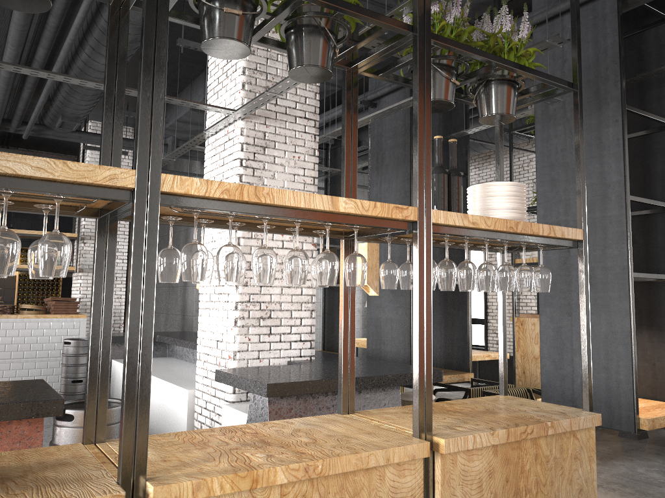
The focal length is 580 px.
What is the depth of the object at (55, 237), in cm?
186.3
